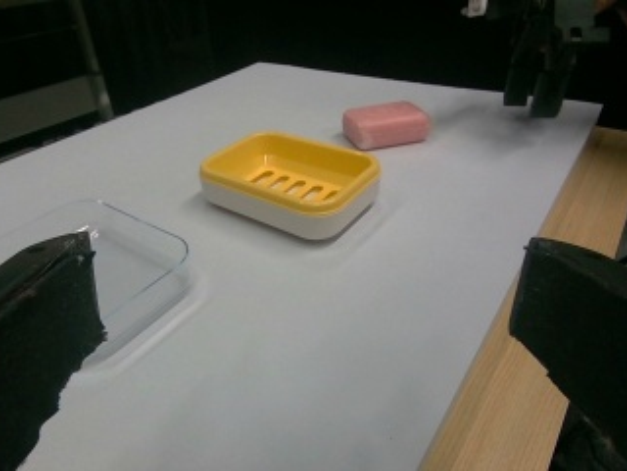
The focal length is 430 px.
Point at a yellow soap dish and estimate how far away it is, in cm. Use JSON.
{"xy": [290, 181], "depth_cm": 36.8}
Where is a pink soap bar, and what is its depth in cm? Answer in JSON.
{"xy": [386, 124], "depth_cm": 41.6}
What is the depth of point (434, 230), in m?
0.313
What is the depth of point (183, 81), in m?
2.164
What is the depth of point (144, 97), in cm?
223.6
